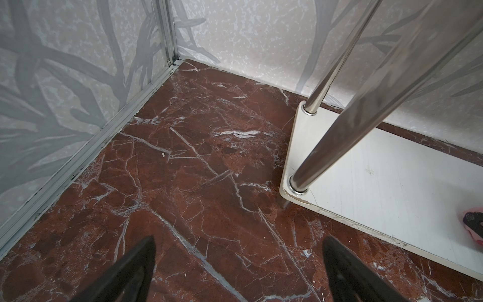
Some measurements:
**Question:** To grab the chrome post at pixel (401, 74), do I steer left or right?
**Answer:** right

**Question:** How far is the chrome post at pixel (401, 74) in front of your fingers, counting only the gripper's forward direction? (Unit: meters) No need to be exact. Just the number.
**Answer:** 0.05

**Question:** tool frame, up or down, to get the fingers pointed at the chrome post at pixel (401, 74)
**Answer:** up

